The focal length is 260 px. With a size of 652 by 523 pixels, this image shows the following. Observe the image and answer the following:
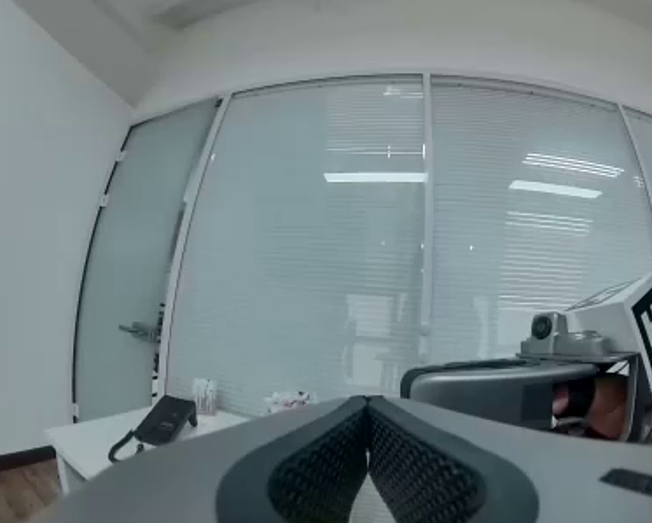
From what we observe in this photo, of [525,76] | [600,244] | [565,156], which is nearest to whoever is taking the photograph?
[600,244]

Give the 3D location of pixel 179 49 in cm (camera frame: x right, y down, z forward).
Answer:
(-137.3, -187.9, 190.3)

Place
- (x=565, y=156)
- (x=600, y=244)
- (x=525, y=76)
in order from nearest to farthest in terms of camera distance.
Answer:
(x=600, y=244)
(x=565, y=156)
(x=525, y=76)

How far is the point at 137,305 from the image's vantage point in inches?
48.28

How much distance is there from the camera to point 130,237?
4.534 ft

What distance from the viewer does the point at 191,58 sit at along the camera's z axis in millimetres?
1770

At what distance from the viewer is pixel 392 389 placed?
0.848 meters

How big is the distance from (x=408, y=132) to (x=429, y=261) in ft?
2.002

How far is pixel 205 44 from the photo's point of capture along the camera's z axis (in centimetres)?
178.7

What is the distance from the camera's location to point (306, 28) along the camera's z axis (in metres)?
1.489

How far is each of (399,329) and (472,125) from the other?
95.7 cm

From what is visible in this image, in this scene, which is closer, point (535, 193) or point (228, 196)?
point (535, 193)

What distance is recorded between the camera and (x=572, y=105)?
888mm

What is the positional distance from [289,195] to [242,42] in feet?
4.880

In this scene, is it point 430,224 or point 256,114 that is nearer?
point 430,224

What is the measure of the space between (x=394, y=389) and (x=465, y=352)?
282 millimetres

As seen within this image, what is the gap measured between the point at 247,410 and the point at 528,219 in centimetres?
135.0

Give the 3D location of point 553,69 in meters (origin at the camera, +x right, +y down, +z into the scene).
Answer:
(1.216, -1.101, 0.954)

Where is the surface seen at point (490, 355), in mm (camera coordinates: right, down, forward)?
(555, 327, 766)

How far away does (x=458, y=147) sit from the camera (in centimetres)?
99.0

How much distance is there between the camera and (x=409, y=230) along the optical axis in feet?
3.175

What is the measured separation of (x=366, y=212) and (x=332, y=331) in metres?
0.481

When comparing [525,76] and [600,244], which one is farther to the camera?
[525,76]
